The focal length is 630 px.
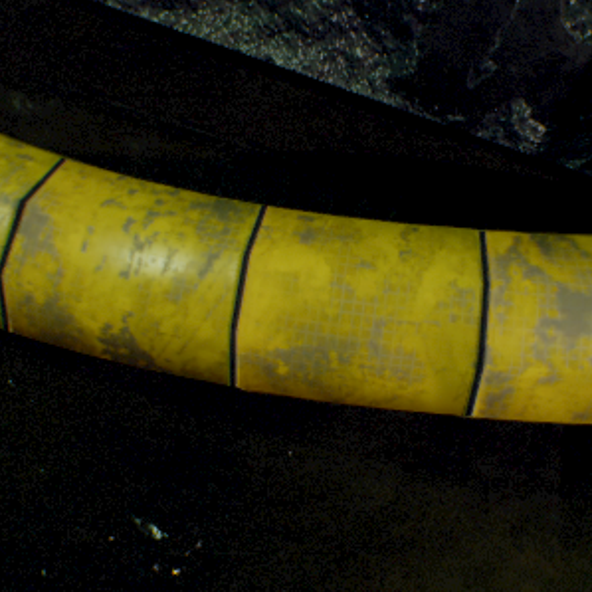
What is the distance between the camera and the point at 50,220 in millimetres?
1261

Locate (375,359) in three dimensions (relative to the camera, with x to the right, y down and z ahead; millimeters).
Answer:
(155, 121, 1194)

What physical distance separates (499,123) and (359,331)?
45.4 inches

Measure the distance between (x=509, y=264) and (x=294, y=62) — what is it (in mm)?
1071

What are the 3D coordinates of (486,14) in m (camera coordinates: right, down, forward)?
(0.55, -0.81, 1.80)

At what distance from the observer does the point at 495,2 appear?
1.77 metres

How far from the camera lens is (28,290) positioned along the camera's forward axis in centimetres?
127

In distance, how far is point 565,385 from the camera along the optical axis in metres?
1.17

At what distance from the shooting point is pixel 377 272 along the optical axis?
119 centimetres

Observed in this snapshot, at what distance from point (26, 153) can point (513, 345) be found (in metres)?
1.06

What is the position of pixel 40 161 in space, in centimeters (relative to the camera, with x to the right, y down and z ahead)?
(-52, -28, 135)

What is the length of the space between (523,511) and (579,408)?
58 centimetres

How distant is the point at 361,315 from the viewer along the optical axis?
3.90 ft

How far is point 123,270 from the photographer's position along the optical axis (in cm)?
124

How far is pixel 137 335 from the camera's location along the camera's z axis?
4.18 ft

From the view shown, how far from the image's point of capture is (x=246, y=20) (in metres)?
1.88
